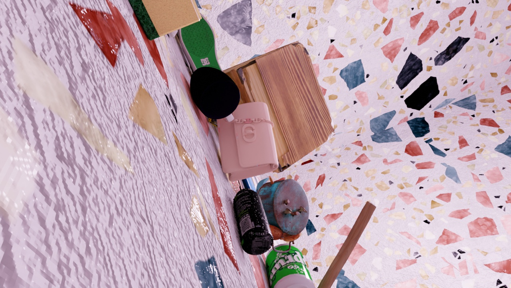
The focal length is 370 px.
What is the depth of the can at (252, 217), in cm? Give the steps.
Edges: (244, 188), (258, 255)
True size ≈ 11.9 cm
Apparent size = √((258 - 244)² + (255 - 188)²) = 68 px
Depth = focal length · true size / apparent size = 370 · 11.9 / 68 = 64.8 cm
